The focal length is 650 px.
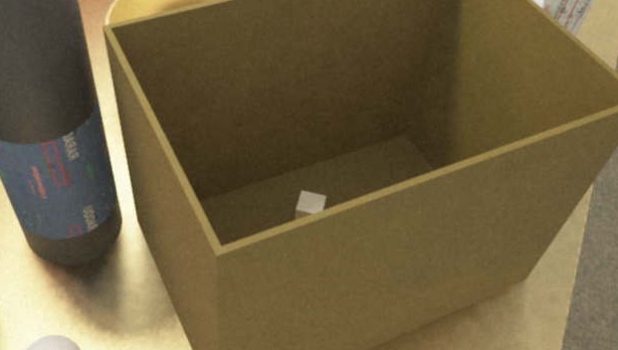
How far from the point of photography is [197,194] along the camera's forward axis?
23.90 inches

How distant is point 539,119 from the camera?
52.1 cm

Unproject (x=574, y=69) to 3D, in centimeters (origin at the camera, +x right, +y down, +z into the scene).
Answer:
(18.7, -7.4, 47.6)

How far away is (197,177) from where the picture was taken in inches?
23.18

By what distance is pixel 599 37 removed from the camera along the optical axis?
0.85 metres

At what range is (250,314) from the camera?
39.0cm

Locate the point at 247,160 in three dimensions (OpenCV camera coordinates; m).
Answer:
(-0.057, -0.013, 0.606)

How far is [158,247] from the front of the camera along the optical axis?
0.52m

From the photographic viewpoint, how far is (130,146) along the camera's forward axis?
0.49 m

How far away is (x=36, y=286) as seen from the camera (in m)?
0.54

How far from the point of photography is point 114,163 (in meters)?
0.64

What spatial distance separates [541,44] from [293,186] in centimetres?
25.8

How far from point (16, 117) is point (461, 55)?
1.212 feet

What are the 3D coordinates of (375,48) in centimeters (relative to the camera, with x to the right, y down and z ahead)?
(5.7, -11.0, 57.8)
